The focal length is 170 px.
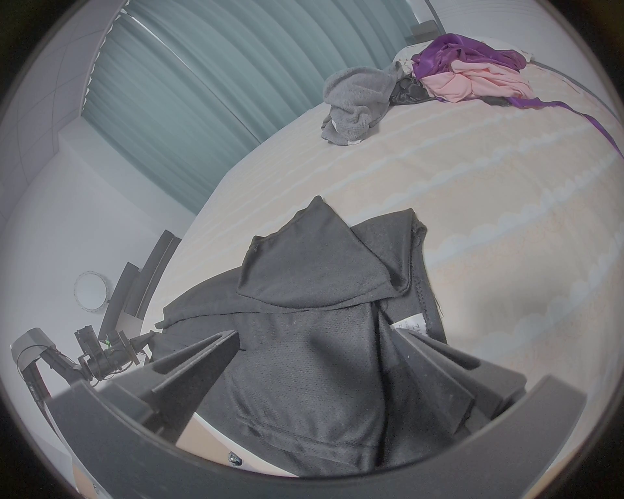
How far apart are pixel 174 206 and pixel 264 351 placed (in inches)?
116.24

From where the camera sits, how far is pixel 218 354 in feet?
0.221

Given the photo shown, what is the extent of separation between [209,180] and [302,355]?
231.1cm

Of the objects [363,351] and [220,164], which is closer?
[363,351]

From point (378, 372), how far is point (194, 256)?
60.5 centimetres

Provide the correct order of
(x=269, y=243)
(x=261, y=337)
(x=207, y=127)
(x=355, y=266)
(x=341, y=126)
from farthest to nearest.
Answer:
(x=207, y=127)
(x=341, y=126)
(x=269, y=243)
(x=261, y=337)
(x=355, y=266)

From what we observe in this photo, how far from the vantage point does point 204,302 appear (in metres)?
0.272

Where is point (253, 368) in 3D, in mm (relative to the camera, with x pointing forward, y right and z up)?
(133, -54, -111)

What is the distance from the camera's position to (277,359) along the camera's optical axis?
127 millimetres

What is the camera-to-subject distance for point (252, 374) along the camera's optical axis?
0.130 meters

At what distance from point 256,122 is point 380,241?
1.689 metres

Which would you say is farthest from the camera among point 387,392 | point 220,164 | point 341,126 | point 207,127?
point 220,164

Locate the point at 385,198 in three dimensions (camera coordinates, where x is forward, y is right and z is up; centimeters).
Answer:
(17.3, 8.1, 5.7)

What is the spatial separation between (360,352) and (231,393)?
0.465 feet

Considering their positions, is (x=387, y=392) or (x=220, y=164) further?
(x=220, y=164)

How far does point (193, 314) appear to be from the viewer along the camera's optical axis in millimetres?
277

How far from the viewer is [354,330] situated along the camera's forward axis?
110 mm

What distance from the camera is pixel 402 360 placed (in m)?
0.082

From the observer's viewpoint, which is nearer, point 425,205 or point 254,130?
point 425,205

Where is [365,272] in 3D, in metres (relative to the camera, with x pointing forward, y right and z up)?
(0.126, 0.041, -0.017)

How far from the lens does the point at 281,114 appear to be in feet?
3.926

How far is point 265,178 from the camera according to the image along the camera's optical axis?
18.40 inches

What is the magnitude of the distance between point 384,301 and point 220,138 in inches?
77.14
